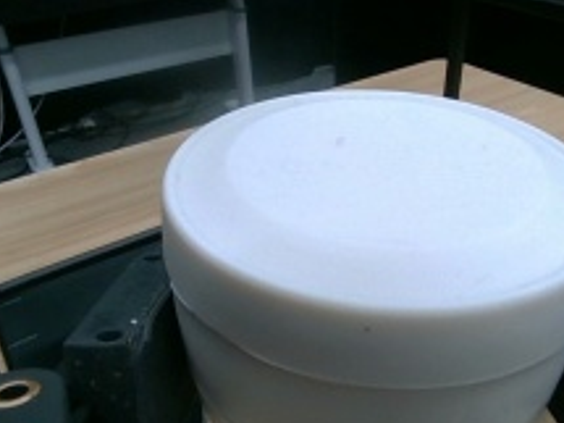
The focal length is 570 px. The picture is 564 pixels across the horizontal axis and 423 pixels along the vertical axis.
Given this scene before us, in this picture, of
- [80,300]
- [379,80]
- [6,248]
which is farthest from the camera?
[379,80]

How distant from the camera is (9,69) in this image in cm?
166.9

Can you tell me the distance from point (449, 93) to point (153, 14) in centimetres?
166.8

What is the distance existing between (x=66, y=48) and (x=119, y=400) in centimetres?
190.8

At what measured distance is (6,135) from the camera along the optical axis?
6.424 ft

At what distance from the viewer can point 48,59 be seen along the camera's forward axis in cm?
177.1

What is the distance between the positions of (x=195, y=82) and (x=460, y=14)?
1.986 m

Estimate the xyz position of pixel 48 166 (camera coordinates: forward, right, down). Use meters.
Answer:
(1.798, -0.719, -0.135)

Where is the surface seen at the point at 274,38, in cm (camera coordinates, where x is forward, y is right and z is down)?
(218.2, -2.7, -64.5)

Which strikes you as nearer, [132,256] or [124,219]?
[132,256]

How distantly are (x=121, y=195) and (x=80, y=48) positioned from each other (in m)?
1.508

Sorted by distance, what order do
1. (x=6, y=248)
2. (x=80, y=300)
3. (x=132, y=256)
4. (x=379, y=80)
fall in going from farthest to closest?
(x=379, y=80), (x=6, y=248), (x=132, y=256), (x=80, y=300)

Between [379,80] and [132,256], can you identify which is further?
[379,80]

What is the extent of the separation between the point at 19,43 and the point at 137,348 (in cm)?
193.2

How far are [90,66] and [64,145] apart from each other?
0.327 meters

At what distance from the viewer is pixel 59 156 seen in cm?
196.2

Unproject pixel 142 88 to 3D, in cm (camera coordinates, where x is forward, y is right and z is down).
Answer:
(227.1, -53.7, -47.5)

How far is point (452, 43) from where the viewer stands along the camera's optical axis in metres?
0.473

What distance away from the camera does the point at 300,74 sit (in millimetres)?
2438

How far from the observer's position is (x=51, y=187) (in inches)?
19.18

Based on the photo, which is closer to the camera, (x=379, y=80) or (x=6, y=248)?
(x=6, y=248)

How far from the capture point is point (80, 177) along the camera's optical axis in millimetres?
500

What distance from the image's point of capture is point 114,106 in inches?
90.21
